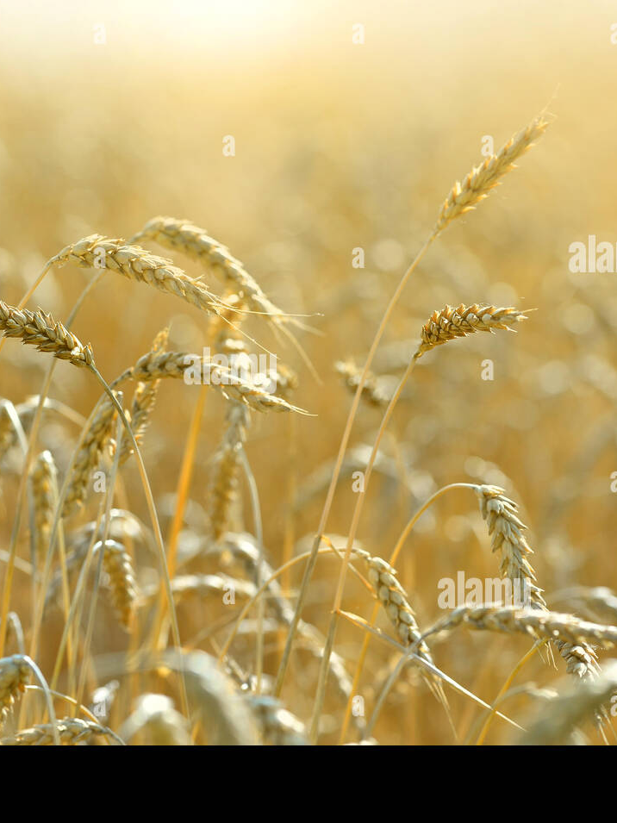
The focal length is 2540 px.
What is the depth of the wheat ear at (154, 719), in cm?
124.9
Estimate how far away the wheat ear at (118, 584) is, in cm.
152.3
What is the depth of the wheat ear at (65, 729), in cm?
138.5
